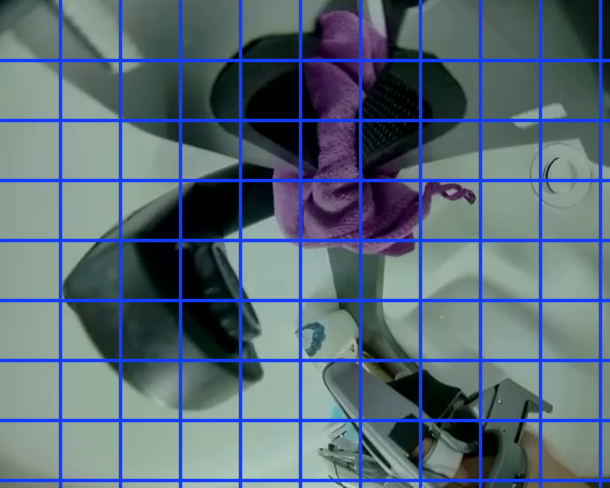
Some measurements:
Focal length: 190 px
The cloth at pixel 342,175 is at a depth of 10 cm.
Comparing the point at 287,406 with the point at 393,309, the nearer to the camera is the point at 393,309.
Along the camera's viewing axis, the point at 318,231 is 11 cm out.
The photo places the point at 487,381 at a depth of 14 cm.
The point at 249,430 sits 40 cm from the camera.
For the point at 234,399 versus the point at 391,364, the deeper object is the point at 234,399.
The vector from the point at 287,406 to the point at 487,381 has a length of 51 cm.
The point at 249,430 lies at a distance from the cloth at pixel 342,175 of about 69 cm.
